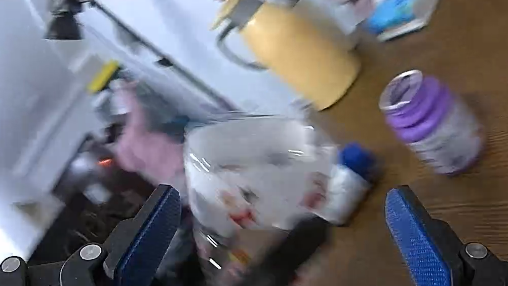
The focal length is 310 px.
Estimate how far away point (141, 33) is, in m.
1.881
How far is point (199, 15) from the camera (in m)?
1.363
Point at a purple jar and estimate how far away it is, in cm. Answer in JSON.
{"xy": [427, 116], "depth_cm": 23.1}
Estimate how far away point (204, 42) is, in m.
1.547
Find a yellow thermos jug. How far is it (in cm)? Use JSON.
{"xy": [286, 45], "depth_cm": 61.3}
